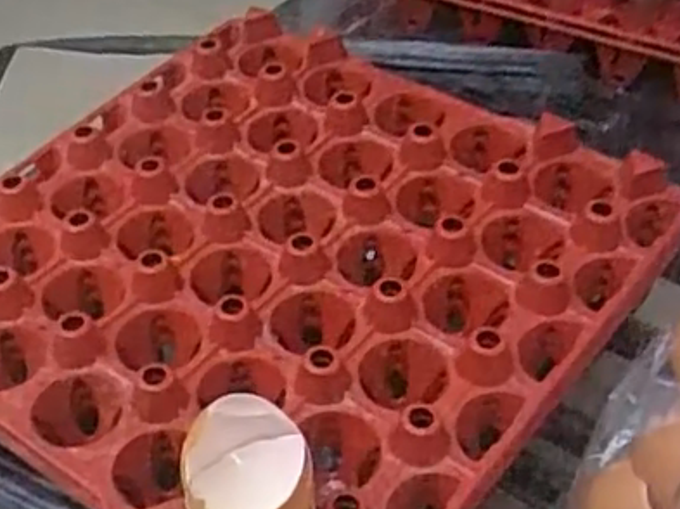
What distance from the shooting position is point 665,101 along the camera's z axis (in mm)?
613

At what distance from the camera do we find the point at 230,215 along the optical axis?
0.475m

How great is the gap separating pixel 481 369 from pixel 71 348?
6.65 inches

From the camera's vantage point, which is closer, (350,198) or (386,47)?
(350,198)

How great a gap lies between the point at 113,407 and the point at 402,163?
0.183m

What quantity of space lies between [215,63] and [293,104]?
2.28 inches

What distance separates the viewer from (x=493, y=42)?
25.54 inches

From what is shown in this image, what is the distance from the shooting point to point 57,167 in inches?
20.07

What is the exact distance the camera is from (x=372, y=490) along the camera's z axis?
381mm

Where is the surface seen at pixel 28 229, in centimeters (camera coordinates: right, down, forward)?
(-14.8, -1.2, 48.2)

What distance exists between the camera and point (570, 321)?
43.3 centimetres

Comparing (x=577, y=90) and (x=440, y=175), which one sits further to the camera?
(x=577, y=90)

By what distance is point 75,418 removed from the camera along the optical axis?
42.2 cm

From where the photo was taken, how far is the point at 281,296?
445 millimetres

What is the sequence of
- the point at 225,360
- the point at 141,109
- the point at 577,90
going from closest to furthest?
the point at 225,360 < the point at 141,109 < the point at 577,90

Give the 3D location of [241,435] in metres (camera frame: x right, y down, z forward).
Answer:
(-0.035, 0.064, 0.358)

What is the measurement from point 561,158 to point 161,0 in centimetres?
67.4

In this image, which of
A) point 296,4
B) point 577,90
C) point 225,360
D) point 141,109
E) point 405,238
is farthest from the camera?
point 296,4

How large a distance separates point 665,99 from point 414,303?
0.878ft

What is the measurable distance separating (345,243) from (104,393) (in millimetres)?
129

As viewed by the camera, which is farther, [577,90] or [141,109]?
[577,90]

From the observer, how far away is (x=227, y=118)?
519mm

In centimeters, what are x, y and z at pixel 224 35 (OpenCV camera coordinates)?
(-6.6, -12.3, 58.2)
